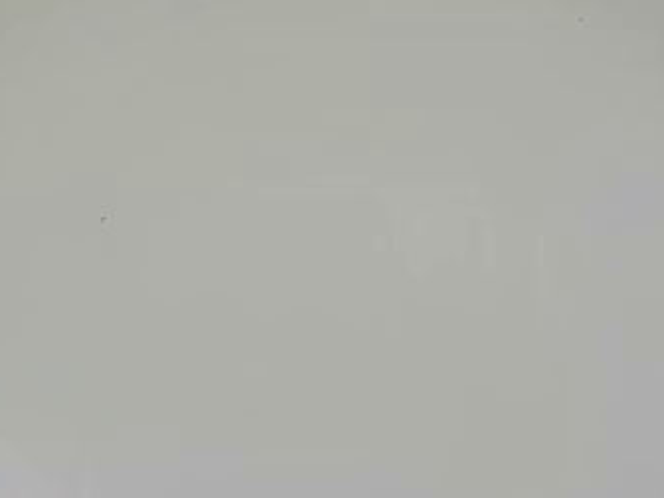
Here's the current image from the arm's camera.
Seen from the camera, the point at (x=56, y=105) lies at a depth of 0.53 metres.
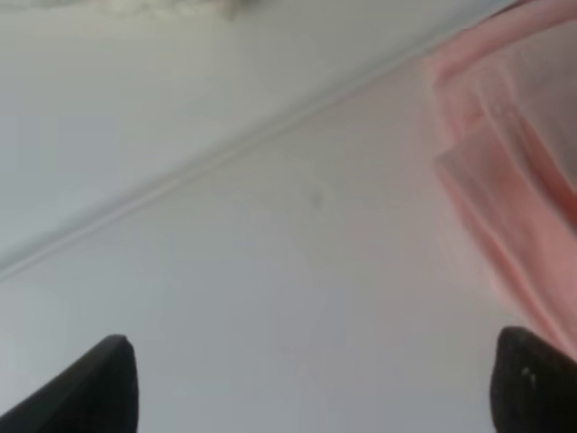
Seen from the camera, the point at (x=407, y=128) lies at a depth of 0.22 metres.
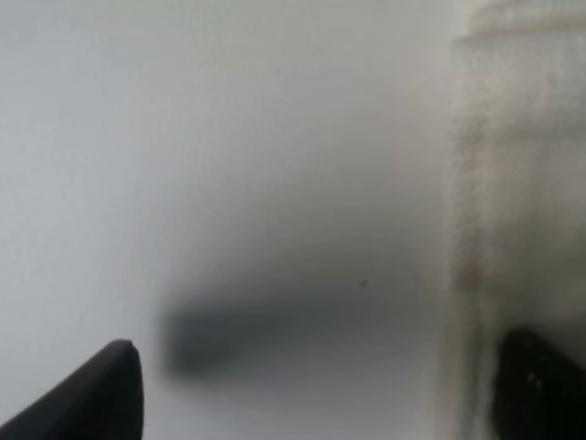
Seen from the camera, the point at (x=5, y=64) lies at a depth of 0.12 metres.
